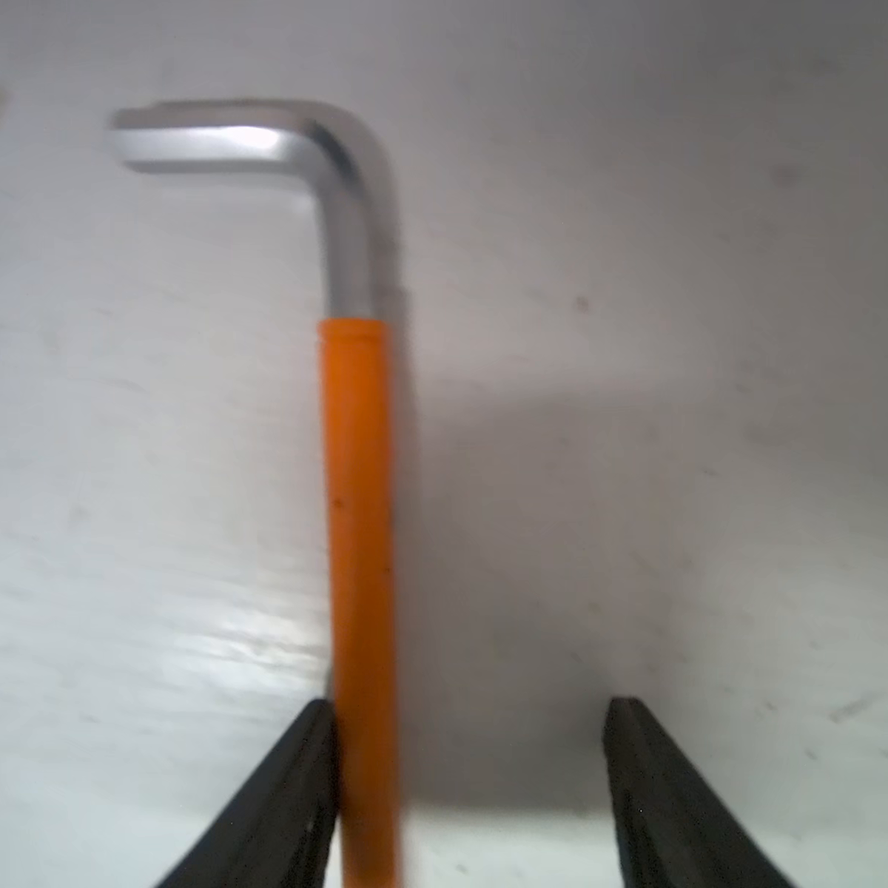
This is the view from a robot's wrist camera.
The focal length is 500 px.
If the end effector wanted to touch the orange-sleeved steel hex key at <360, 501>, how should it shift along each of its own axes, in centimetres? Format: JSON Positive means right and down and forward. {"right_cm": -1.8, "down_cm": -4.4, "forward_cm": 0.5}
